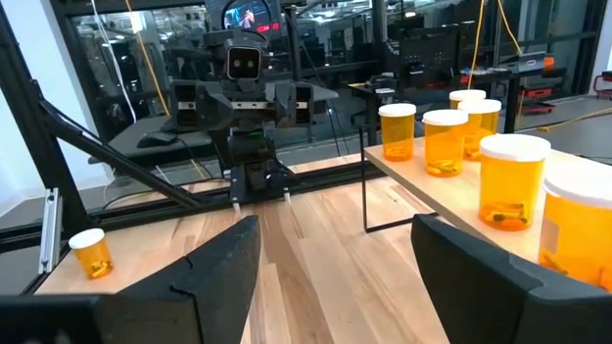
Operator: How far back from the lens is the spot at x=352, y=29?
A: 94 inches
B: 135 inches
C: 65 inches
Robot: B: 135 inches
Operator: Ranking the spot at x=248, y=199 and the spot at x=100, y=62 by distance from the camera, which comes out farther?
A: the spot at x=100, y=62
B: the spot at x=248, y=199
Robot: A: the spot at x=100, y=62
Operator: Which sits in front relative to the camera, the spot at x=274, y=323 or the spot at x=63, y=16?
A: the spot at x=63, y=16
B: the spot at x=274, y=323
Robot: B: the spot at x=274, y=323
